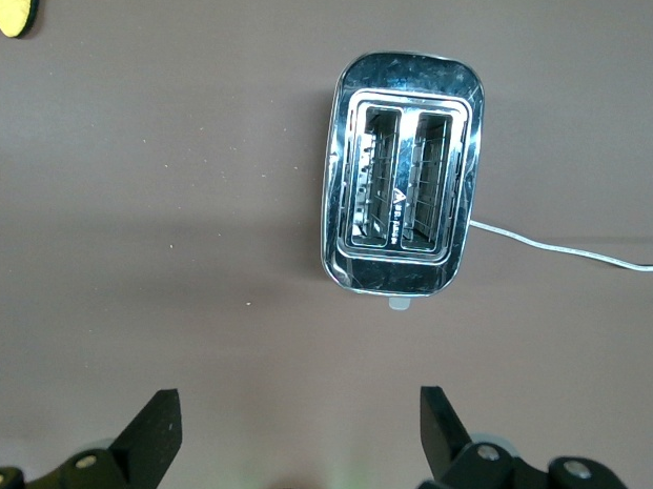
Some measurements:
the toaster depth value: 16 inches
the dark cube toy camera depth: not visible
Euclidean distance the spot at pixel (290,278) to the spot at pixel (599,240): 18 inches
the spot at pixel (55,402) depth estimate: 26 inches
